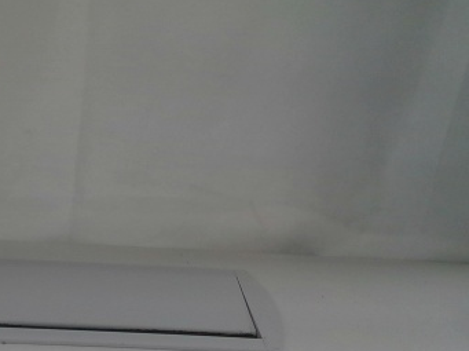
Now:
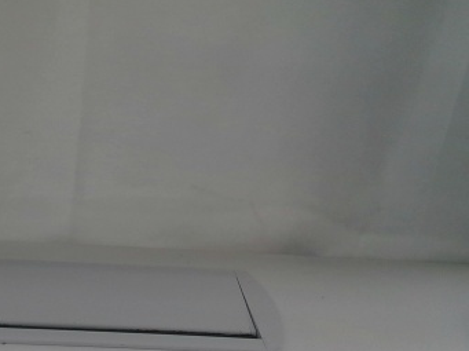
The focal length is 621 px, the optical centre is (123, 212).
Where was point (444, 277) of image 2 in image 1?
[444, 277]
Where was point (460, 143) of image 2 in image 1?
[460, 143]
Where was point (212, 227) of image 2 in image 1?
[212, 227]
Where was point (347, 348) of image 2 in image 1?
[347, 348]
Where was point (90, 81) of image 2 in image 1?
[90, 81]
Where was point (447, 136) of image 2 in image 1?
[447, 136]
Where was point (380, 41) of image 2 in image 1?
[380, 41]
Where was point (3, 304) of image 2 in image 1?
[3, 304]
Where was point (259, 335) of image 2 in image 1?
[259, 334]
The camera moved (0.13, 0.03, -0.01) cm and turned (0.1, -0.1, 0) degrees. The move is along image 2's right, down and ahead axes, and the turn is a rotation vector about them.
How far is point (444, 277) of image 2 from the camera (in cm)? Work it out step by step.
In image 1: (444, 277)
Lens distortion: small
Without the rotation = (444, 277) rotated by (-0.1, 0.1, 0) degrees = (445, 278)
Shift in x = 445 - 444 = 1 px, too small to triangulate
Depth ≈ 56.0 cm
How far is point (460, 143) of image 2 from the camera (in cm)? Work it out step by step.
In image 1: (460, 143)
Lens distortion: small
Without the rotation = (460, 143) rotated by (-0.1, 0.1, 0) degrees = (461, 144)
Shift in x = 461 - 460 = 1 px, too small to triangulate
Depth ≈ 55.5 cm
